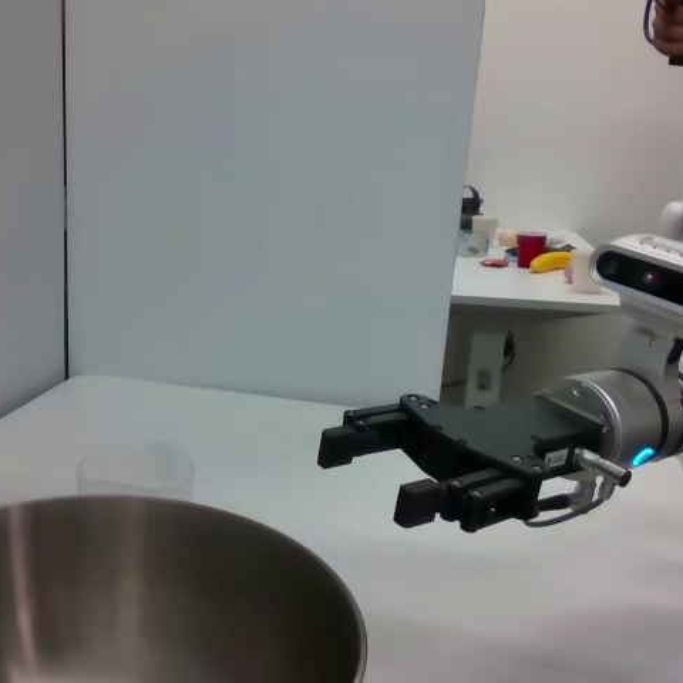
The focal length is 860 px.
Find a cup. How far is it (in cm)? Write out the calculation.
Pixel: (134, 470)
Edge pixels: (77, 466), (194, 472)
Span in pixels = √((194 - 77)² + (472 - 466)²) = 117 px
Real span ≈ 6.9 cm
Distance from the camera = focal length × real span / span in pixels = 860 × 6.9 / 117 = 50.7 cm
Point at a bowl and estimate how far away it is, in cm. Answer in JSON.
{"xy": [63, 599], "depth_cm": 43.6}
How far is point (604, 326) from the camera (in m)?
1.744
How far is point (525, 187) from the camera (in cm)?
246.5
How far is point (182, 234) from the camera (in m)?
0.881
